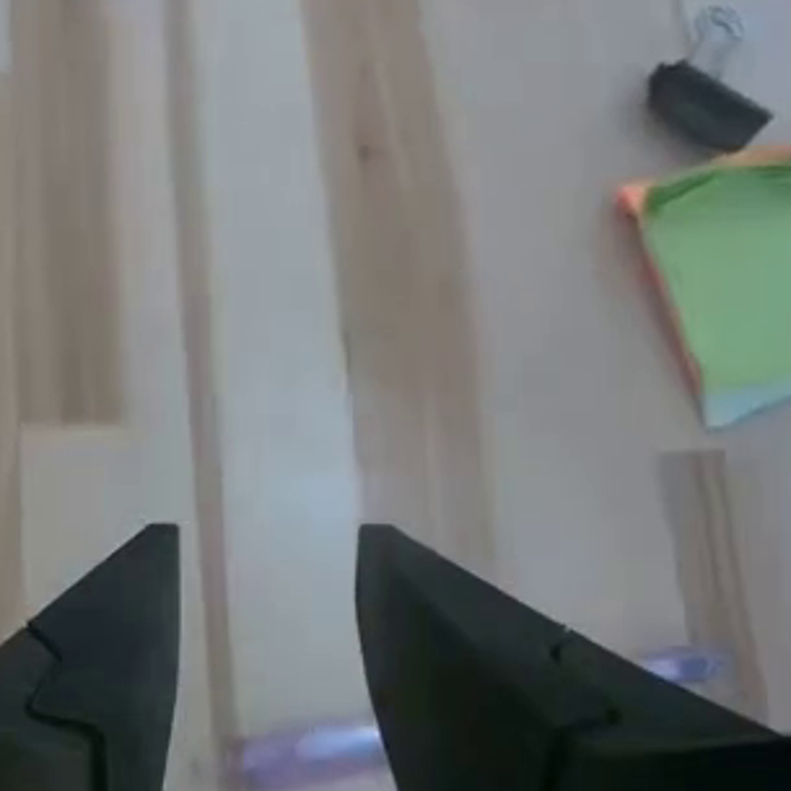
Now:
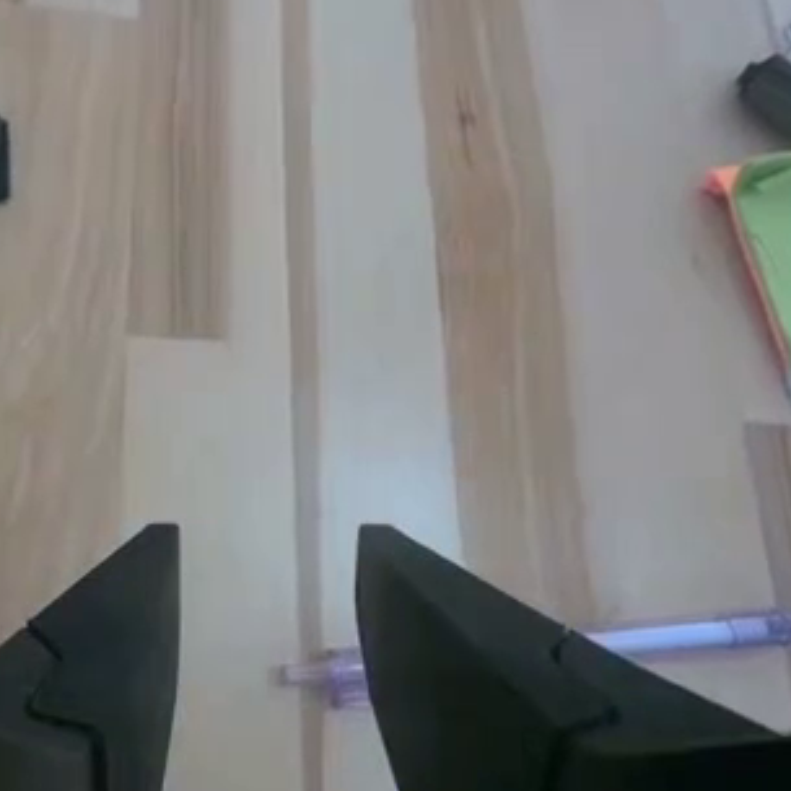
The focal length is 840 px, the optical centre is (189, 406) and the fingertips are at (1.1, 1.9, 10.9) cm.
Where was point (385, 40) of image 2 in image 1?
[276, 74]
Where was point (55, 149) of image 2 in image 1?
out of view
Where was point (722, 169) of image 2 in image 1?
[631, 186]
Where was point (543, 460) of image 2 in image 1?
[455, 512]
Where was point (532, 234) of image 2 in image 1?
[440, 273]
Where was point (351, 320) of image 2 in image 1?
[252, 387]
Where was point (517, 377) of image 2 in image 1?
[427, 428]
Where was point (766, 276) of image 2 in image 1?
[676, 299]
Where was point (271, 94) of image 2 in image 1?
[156, 147]
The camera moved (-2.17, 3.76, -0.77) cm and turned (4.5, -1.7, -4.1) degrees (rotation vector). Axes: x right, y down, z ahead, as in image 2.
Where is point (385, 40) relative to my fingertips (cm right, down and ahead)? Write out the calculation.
In image 1: (276, 74)
Lens distortion: small
Without the rotation = (276, 74) rotated by (-4.5, 1.7, 4.1) degrees = (319, 155)
Parallax in y = 155 - 40 = 115 px
Pixels from centre = 155 - 406 = -251 px
Depth = (focal length × move down - pixels from centre × move ahead) / parallax = (840 × 3.76 - (-251) × (-0.77)) / 115 = (3158.4 - 193.27) / 115 = 2965.13 / 115 = 25.8 cm
Right of the camera = (x - centre x) × depth / focal length = (385 - 189) × 25.8 / 840 = 6.0 cm
Down from the camera = (y - centre y) × depth / focal length = (40 - 406) × 25.8 / 840 = -11.2 cm
Offset = (right, down, depth) - fingertips = (6.0, -11.2, 25.8) - (1.1, 1.9, 10.9) = (4.9, -13.1, 14.9) cm
Between the fingers? no
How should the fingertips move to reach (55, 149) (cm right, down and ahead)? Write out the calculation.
In image 1: out of view, so can't triangulate
Depth by eye ≈ 23.5 cm
Right of the camera = (x - centre x) × depth / focal length = (55 - 189) × 23.5 / 840 = -3.7 cm
Down from the camera = (y - centre y) × depth / focal length = (149 - 406) × 23.5 / 840 = -7.2 cm
Offset = (right, down, depth) - fingertips = (-3.7, -7.2, 23.5) - (1.1, 1.9, 10.9) = (-4.8, -9.1, 12.6) cm
Between the fingers? no
